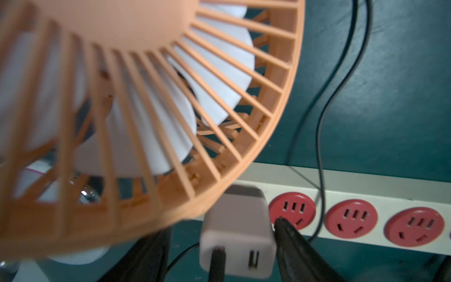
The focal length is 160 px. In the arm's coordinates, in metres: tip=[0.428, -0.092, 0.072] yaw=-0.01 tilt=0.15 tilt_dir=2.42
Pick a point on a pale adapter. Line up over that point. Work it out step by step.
Pale adapter: at (236, 234)
Going straight down, the gripper lands at: (223, 226)
Offset right in the picture: about 0.009 m
Offset up in the picture: about 0.009 m, ignoring height (the point only appears below the landing spot because of the viewpoint)
Picture right, in the arm's axes = (cos(yaw), sin(yaw)) = (cos(-0.01), sin(-0.01)) = (1.000, -0.010)
Picture up, in the arm's axes = (-sin(yaw), cos(yaw)) = (0.010, 1.000)
Move = offset right * picture right + offset up * picture up = 0.009 * (1.000, -0.010) + 0.009 * (0.010, 1.000) = (0.009, 0.009) m
Goal = tip + move = (0.428, -0.092) + (0.009, 0.009) = (0.437, -0.083) m
Distance to move = sqrt(0.009^2 + 0.009^2) = 0.013 m
Lined up before the move (within 0.02 m)? 0.013 < 0.02, so yes
